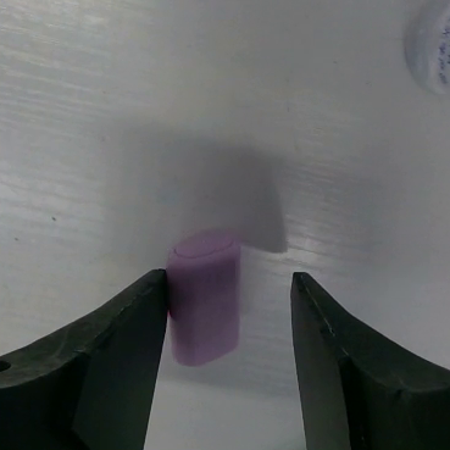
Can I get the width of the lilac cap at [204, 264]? Roughly 0.021m
